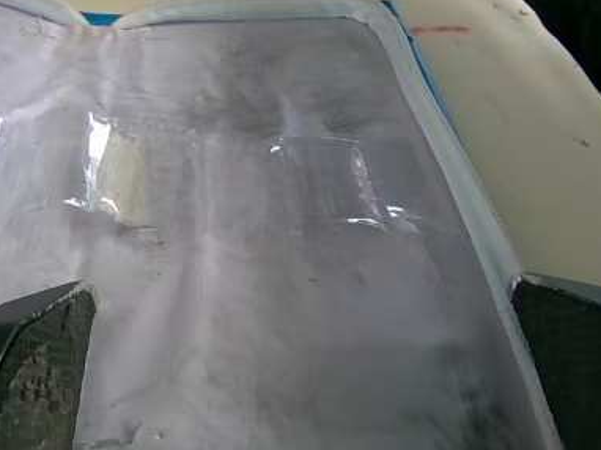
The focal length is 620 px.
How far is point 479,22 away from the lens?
8.23 inches

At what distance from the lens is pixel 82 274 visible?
0.105m

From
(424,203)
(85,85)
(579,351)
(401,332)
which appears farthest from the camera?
(85,85)

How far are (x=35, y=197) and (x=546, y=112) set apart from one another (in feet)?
0.430

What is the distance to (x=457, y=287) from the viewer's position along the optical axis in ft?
0.353

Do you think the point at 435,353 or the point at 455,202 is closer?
the point at 435,353

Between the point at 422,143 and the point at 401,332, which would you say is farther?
the point at 422,143

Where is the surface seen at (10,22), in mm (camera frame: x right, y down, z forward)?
(-78, -55, 162)

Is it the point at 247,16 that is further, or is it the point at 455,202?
the point at 247,16

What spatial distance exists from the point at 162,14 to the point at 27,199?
8.0cm

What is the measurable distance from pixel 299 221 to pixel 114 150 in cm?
4.3

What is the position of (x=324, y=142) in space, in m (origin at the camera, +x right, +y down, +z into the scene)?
(0.005, -0.018, 0.136)

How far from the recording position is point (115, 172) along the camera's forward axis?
0.406 ft

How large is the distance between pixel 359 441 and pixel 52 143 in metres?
0.086

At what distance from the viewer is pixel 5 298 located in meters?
0.098

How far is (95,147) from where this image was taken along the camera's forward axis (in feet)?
0.420

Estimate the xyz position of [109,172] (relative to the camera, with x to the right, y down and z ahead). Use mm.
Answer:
(-39, -11, 123)

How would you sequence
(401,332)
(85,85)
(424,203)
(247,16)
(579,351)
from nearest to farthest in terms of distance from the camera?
1. (579,351)
2. (401,332)
3. (424,203)
4. (85,85)
5. (247,16)

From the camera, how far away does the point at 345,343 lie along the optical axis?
0.331 ft

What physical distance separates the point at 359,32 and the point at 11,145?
0.099m

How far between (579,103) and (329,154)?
0.279 ft

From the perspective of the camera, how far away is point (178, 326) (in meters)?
0.101

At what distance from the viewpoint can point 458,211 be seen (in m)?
0.121
